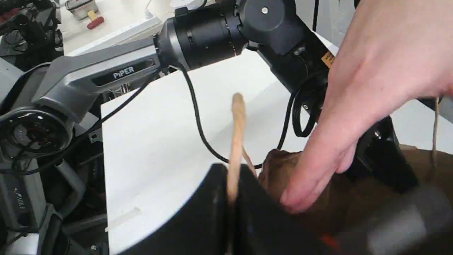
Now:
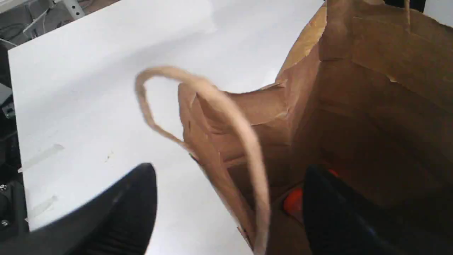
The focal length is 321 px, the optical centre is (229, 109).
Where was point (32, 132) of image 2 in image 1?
[117, 192]
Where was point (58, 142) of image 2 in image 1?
[137, 205]
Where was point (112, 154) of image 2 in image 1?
hidden
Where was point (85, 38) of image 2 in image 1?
[164, 100]
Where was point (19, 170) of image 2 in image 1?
[105, 229]
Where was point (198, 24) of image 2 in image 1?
[262, 95]
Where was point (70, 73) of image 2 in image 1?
[150, 136]
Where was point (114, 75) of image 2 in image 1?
[186, 142]
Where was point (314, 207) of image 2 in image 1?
on the gripper
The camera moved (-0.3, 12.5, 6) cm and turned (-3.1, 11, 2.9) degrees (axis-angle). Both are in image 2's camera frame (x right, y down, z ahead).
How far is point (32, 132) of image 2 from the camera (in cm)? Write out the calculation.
Match in image 1: (117, 192)
Lens distortion: small
Corrected for the turn = (117, 192) rotated by (3.1, -11, -2.9) degrees = (49, 188)
Disparity in y = 188 − 132 = 56 px
Pixels from centre = 188 − 109 = 79 px
Depth = (focal length × move down − pixels from centre × move ahead) ÷ disparity = (321 × 12.5 − 79 × 6) ÷ 56 = (4012.5 − 474) ÷ 56 = 3538.5 ÷ 56 = 63.2 cm
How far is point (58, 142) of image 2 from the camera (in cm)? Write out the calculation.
Match in image 1: (137, 205)
Lens distortion: small
Corrected for the turn = (137, 205) rotated by (3.1, -11, -2.9) degrees = (73, 199)
Disparity in y = 199 − 142 = 57 px
Pixels from centre = 199 − 109 = 90 px
Depth = (focal length × move down − pixels from centre × move ahead) ÷ disparity = (321 × 12.5 − 90 × 6) ÷ 57 = (4012.5 − 540) ÷ 57 = 3472.5 ÷ 57 = 60.9 cm
